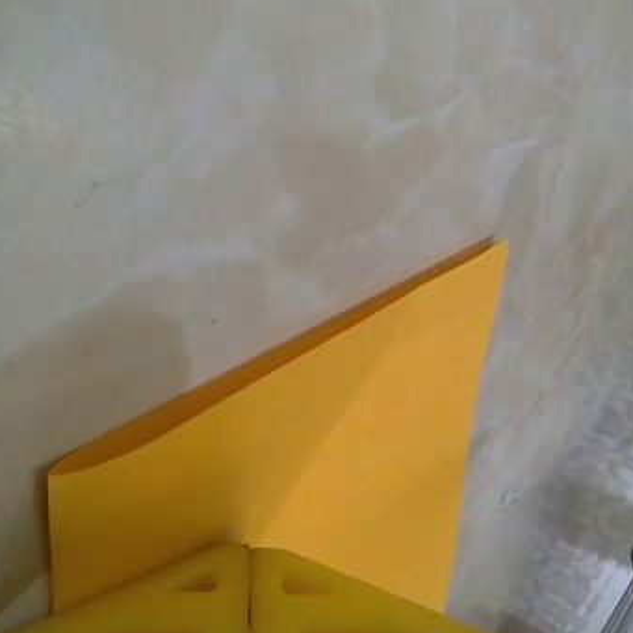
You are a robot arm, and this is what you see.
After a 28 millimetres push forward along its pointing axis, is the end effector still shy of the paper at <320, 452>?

no

